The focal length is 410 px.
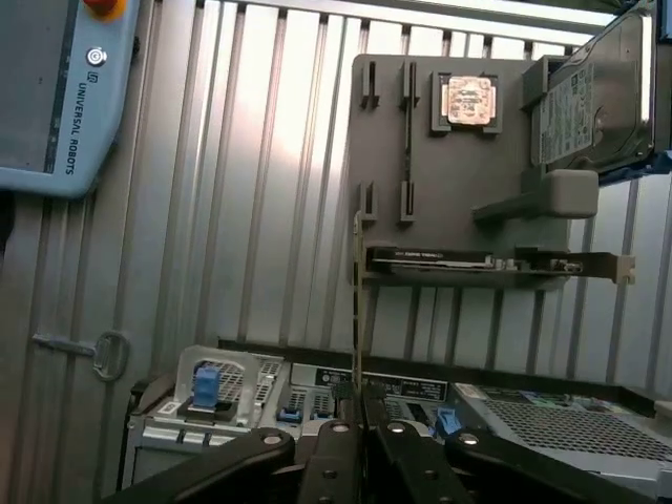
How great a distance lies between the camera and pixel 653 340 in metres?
0.397

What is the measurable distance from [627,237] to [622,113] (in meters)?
0.183

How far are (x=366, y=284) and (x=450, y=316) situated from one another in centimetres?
8.7

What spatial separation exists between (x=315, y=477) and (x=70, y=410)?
0.410 m

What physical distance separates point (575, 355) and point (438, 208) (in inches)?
7.74

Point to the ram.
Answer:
(358,293)

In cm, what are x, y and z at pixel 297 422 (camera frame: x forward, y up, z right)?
(25.9, -10.4, -2.3)

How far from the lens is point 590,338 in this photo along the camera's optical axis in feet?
1.304

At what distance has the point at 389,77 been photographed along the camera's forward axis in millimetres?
390

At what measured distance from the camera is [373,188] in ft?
1.233

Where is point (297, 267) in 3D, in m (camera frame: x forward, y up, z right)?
(0.394, -0.010, -0.035)

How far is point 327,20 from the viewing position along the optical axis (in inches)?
15.78

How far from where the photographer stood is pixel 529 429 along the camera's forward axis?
281 mm

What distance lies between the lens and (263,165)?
1.296 feet

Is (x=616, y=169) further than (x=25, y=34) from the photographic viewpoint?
No

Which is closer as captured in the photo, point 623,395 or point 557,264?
point 557,264

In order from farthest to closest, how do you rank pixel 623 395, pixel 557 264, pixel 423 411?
1. pixel 623 395
2. pixel 423 411
3. pixel 557 264

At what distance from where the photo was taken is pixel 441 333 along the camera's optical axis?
15.62 inches
